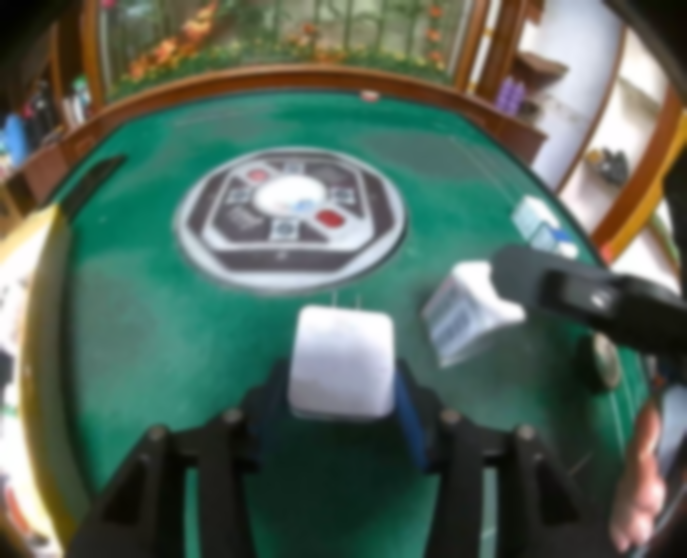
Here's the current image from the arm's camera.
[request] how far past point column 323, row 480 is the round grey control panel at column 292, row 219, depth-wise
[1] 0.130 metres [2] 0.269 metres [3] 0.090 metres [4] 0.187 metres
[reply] [3]
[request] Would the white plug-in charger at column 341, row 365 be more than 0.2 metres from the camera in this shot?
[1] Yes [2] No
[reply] [2]
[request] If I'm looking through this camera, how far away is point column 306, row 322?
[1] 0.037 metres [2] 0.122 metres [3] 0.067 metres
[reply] [2]
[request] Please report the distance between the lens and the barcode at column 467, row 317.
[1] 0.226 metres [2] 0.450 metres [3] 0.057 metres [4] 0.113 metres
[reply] [4]
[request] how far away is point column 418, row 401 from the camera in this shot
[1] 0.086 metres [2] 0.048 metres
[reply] [1]
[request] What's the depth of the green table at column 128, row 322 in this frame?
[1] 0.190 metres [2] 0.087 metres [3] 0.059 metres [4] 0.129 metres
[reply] [4]
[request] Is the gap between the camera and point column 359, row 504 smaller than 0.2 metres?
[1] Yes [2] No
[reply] [1]
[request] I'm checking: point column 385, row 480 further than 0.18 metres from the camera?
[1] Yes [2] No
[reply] [2]
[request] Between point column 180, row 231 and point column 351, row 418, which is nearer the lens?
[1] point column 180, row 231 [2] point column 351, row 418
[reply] [2]
